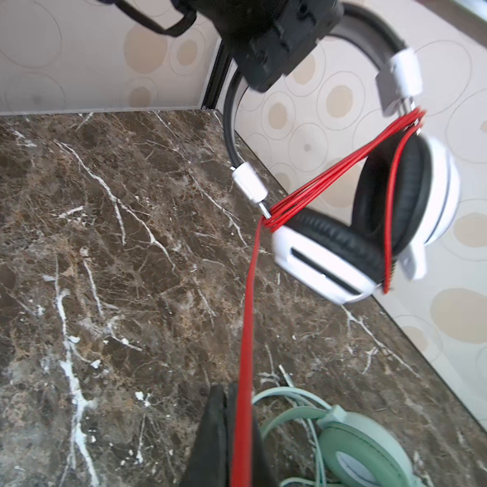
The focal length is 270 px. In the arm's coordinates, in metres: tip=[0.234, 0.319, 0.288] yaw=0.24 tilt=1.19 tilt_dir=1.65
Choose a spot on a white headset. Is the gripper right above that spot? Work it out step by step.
White headset: pixel (429, 211)
Where the gripper would land: (130, 457)
Gap right in the picture ≈ 0.158 m
Gap up in the picture ≈ 0.124 m
Picture right, in the arm's axes = (cos(yaw), sin(yaw)) = (cos(0.24), sin(0.24)) = (0.971, 0.238)
Picture up, in the arm's axes = (-sin(yaw), cos(yaw)) = (-0.238, 0.971)
Move = gap right · picture right + gap up · picture up = 0.158 · (0.971, 0.238) + 0.124 · (-0.238, 0.971) = (0.124, 0.158) m
New position = tip + move = (0.234, 0.319) + (0.124, 0.158) = (0.358, 0.477) m
Length of the move = √(0.124² + 0.158²) = 0.201 m
Lined up (within 0.02 m)? 0.201 ≥ 0.02, so no
